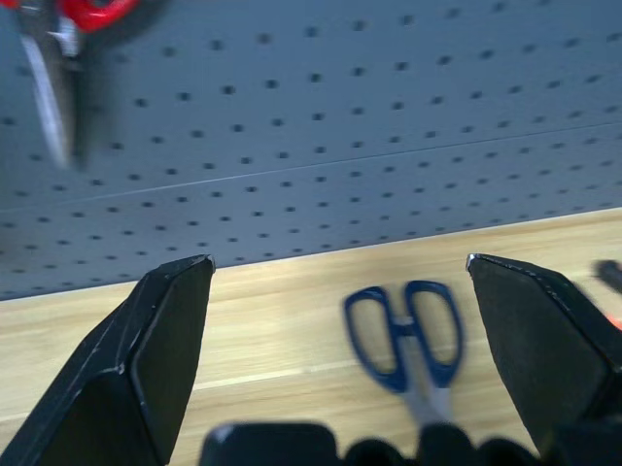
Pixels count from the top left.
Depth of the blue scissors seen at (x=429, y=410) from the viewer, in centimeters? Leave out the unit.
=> 23.1
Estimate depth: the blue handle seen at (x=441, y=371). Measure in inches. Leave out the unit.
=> 9.7
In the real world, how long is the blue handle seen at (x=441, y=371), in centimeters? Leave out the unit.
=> 7.0
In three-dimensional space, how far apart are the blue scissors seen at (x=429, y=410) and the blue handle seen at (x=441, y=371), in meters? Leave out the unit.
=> 0.027
